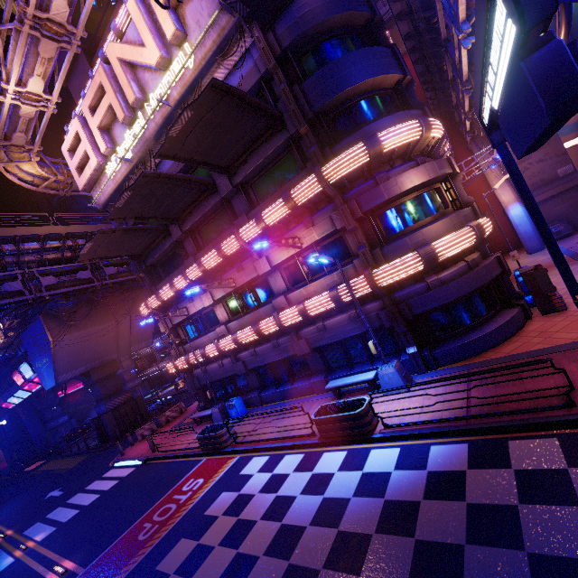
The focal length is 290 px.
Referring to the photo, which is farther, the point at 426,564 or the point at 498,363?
the point at 498,363

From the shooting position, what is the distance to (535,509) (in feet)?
17.1

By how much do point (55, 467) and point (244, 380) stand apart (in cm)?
2735

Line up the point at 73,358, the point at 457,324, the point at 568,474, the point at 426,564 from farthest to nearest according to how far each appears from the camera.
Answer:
1. the point at 73,358
2. the point at 457,324
3. the point at 568,474
4. the point at 426,564

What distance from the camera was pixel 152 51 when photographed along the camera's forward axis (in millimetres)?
13750

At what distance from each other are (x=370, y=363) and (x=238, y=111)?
39.8 feet

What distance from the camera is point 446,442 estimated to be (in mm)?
7809

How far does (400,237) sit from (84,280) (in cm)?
2760

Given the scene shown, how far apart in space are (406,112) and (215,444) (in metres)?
17.2

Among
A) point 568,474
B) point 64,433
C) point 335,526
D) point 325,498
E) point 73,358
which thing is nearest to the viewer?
point 568,474

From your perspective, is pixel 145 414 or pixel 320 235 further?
pixel 145 414

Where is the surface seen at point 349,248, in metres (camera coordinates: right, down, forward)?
(2.78, -1.83, 13.16)

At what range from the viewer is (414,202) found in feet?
39.9

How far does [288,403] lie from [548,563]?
12.3 m

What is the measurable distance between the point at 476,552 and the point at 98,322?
3259 cm

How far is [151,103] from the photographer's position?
1542 cm

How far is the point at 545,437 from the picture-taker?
6551 mm

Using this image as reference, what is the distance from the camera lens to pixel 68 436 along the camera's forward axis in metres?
41.1

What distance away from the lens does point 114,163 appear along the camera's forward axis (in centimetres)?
1831

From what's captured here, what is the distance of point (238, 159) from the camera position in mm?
14375

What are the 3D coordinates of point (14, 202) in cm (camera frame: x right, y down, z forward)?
(-6479, -2039, 6831)

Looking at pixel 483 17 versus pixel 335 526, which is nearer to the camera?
pixel 483 17

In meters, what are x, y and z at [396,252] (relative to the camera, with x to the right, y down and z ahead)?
(4.33, -1.48, 11.70)
